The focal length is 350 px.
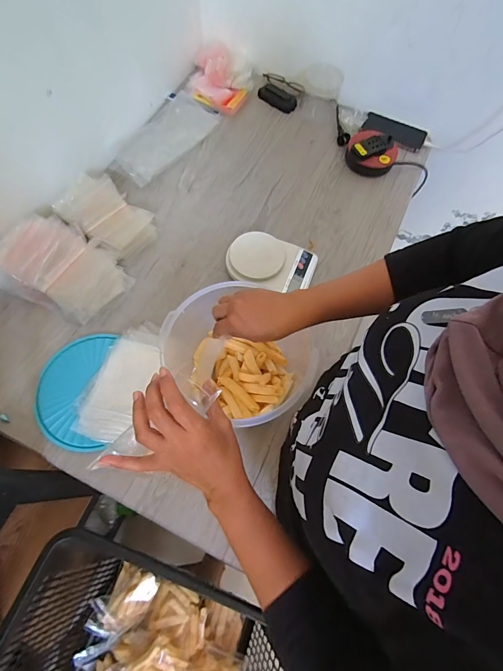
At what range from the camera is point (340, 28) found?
0.87 meters

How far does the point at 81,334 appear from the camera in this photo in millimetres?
681

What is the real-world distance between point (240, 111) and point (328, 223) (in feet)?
1.34

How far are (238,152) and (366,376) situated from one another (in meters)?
0.81

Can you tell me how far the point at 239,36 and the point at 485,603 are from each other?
1.21 meters

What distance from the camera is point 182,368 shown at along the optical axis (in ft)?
2.19

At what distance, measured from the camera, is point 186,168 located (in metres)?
0.85

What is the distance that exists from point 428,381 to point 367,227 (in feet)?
2.14

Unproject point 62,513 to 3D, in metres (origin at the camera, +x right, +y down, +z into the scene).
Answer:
(-0.467, 0.438, 0.863)

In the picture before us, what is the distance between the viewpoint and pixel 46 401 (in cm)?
62.6

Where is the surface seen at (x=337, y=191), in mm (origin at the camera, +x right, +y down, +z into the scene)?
(209, -349, 848)

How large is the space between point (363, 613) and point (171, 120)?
39.40 inches

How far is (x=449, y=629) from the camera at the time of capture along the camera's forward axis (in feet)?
0.53

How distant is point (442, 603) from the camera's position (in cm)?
16.8

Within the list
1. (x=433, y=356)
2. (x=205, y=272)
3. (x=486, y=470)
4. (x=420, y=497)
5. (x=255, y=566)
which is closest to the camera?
(x=486, y=470)

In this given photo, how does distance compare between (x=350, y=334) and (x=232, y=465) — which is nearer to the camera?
(x=232, y=465)

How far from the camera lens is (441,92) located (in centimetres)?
87.6

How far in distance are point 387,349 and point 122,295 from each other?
0.55 meters

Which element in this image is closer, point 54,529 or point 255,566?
point 255,566

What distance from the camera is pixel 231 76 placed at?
93.5cm

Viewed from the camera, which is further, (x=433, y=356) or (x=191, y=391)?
(x=191, y=391)

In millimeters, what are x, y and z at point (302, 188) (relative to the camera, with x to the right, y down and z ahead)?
(124, -358, 855)

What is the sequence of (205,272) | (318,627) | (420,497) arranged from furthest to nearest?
(205,272) → (318,627) → (420,497)
